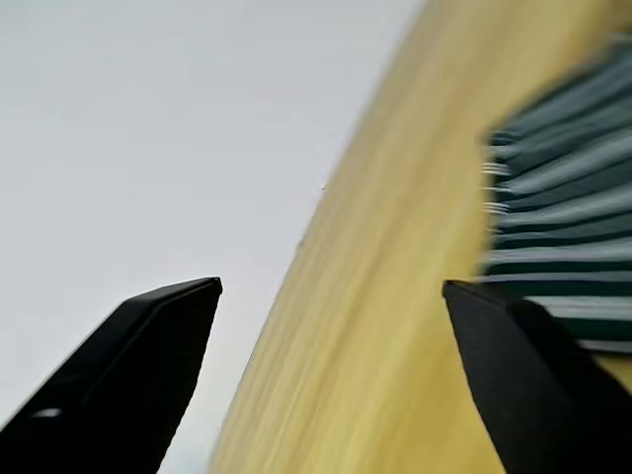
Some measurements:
Question: distance between the spot at pixel (292, 351) and the spot at pixel (132, 329)? (in centimetres)
Answer: about 53.7 centimeters

Question: Depth estimate for the spot at pixel (370, 355), please. (in centimetres)
Answer: about 33.9 centimeters

Question: From the camera, how far is the spot at pixel (132, 329)? (in centimetres)
Answer: about 6.0 centimeters

Question: distance camera the spot at pixel (577, 262)
(in centimetres)
Answer: about 19.4 centimeters

Question: Estimate the distance from the camera to the spot at pixel (316, 303). (in centimetres)
Answer: about 56.4 centimeters

Question: How much depth separates the spot at pixel (166, 434) from the spot at pixel (434, 438)? (in centimetres)
Answer: about 15.2 centimeters

Question: Give me the range from the camera to the spot at pixel (292, 351). (in centimetres)
Answer: about 57.0 centimeters

